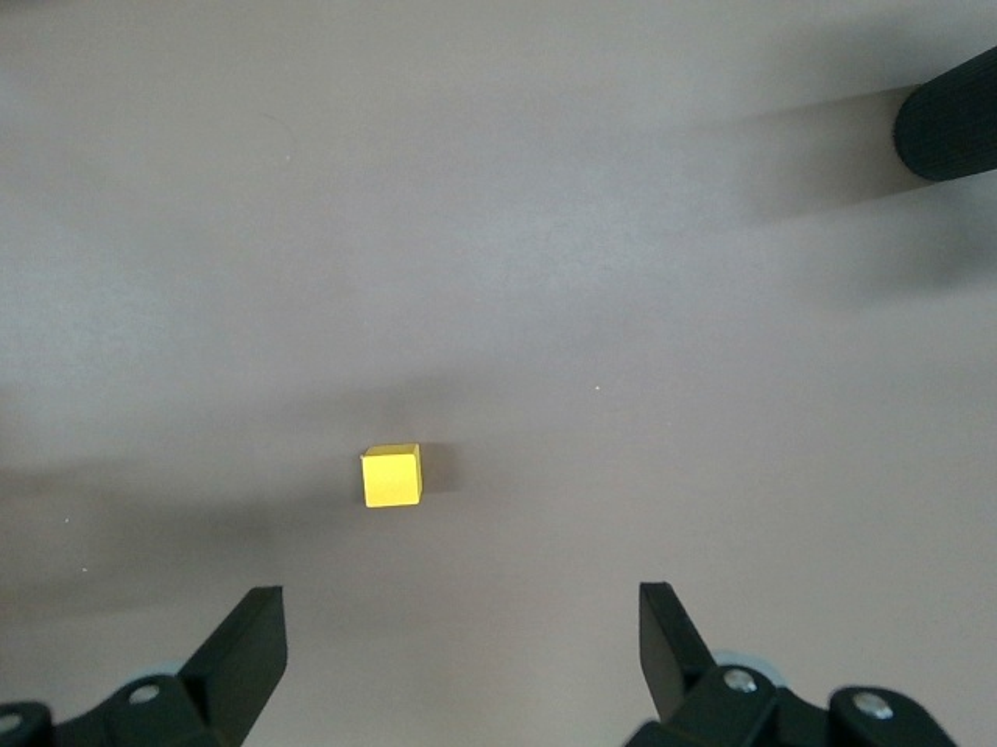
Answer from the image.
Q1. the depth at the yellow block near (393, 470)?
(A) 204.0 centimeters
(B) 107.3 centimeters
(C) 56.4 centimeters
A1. (C) 56.4 centimeters

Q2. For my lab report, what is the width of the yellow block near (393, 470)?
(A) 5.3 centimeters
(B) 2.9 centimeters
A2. (A) 5.3 centimeters

